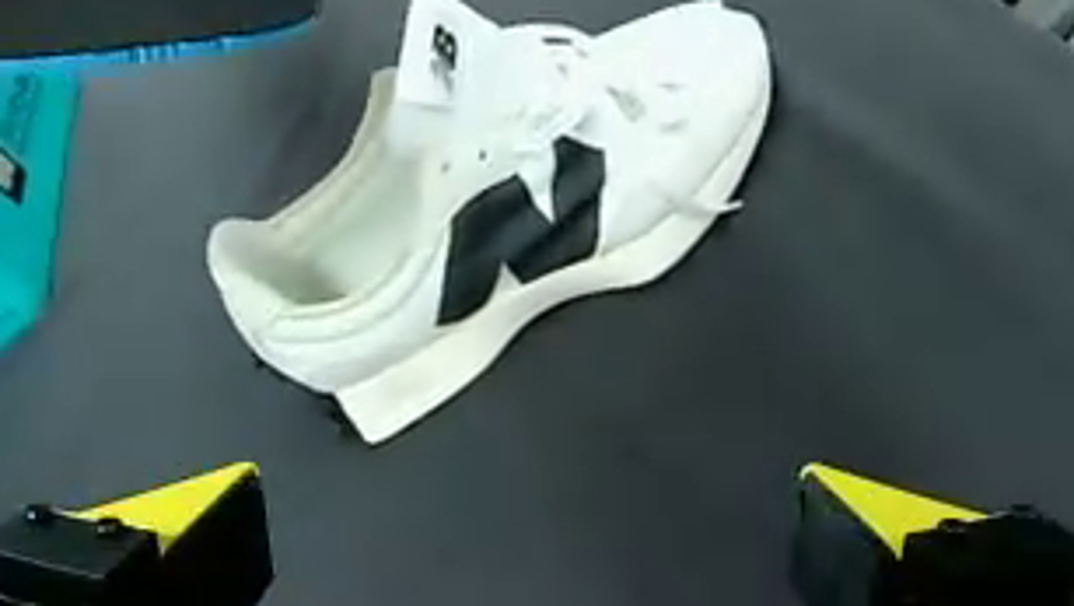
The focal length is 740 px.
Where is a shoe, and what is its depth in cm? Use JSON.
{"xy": [533, 166], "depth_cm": 30.9}
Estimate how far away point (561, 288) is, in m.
0.340
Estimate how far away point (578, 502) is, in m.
0.291
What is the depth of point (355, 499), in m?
0.328
